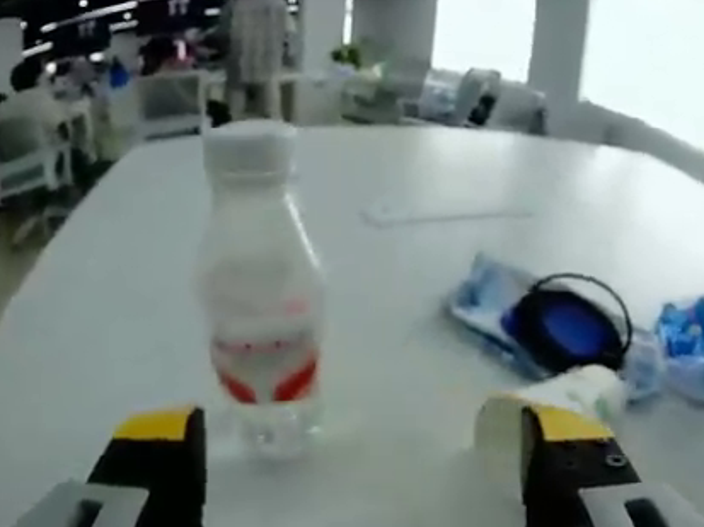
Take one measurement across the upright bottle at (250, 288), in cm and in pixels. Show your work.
Real size ~ 4.5 cm
Edges: (198, 294), (320, 281)
Apparent size = sqrt((320 - 198)**2 + (294 - 281)**2) = 123 px
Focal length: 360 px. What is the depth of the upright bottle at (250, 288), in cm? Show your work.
Depth = focal length * real size / apparent size = 360 * 4.5 / 123 = 13.2 cm
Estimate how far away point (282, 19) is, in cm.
214.9
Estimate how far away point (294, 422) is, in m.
0.168
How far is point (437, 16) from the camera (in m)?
3.833
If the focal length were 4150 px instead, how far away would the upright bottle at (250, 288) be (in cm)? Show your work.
Depth = focal length * real size / apparent size = 4150 * 4.5 / 123 = 151.8 cm
